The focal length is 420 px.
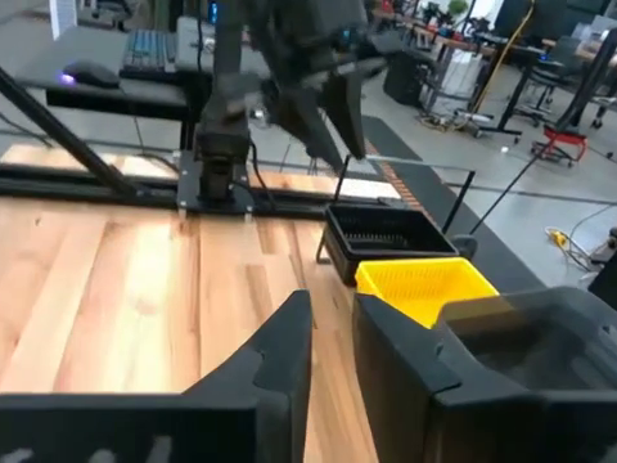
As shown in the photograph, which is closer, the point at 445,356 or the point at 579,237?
the point at 445,356

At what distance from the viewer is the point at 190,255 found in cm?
59.0

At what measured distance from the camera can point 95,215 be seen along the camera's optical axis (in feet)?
2.016

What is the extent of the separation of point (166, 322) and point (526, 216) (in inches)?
119.60

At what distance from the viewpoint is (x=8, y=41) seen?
3.278 meters

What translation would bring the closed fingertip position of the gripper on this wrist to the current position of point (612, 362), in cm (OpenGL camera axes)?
(27.9, -10.4, -28.6)

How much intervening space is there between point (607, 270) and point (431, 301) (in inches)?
89.29

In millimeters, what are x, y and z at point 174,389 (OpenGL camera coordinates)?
(-136, -159, -413)

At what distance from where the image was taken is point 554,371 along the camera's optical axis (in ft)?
1.406

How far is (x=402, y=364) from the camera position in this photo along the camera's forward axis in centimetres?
7.0

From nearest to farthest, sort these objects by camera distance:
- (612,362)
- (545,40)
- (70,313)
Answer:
(612,362), (70,313), (545,40)

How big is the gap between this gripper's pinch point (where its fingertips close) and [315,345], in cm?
41.5

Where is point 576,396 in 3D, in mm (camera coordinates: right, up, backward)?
(23, -14, -36)

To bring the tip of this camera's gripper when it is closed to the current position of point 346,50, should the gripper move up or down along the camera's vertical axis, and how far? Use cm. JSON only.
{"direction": "up", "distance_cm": 17.3}

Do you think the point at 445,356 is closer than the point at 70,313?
Yes

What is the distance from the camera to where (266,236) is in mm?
671

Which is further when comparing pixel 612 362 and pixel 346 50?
pixel 612 362

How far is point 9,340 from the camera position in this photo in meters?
0.413

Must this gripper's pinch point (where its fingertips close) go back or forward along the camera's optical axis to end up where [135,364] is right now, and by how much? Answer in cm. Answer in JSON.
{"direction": "forward", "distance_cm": 31.7}

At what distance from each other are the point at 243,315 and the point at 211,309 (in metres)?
0.041

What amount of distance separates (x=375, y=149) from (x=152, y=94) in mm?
2507

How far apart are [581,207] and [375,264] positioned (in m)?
3.565

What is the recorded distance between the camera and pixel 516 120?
466.6 cm

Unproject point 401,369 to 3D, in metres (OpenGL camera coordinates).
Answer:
(0.016, -0.023, -0.071)

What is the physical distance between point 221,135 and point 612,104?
5.778 m

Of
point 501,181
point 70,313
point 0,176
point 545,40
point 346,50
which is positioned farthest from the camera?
point 545,40

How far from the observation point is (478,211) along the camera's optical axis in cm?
281.0
